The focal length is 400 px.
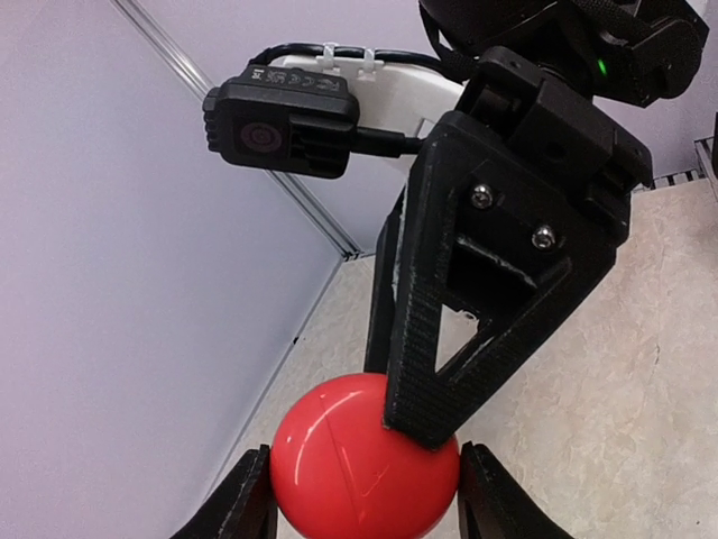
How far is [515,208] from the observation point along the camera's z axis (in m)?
0.099

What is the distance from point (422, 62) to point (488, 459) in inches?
4.98

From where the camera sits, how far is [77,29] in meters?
0.524

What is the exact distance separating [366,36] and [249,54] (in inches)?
9.19

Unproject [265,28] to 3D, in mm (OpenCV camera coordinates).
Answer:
(-160, -406, 570)

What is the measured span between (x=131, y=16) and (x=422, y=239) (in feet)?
2.812

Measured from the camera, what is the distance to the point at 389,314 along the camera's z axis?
0.412 ft

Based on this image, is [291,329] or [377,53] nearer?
[377,53]

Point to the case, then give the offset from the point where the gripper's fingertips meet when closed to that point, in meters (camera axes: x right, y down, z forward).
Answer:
(347, 476), offset (-0.004, -0.005, -0.014)

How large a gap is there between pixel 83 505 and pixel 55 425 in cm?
14.1

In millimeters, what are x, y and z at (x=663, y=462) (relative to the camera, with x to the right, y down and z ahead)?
(243, 154, 226)

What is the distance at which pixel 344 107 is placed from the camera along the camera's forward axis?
121 mm

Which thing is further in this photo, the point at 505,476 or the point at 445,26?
the point at 445,26

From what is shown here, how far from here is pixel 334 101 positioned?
122mm

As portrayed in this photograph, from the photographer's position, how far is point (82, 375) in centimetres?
49.8

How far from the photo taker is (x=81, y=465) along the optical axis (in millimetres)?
463

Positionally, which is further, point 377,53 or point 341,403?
point 377,53

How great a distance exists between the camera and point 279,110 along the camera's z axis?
0.120 m
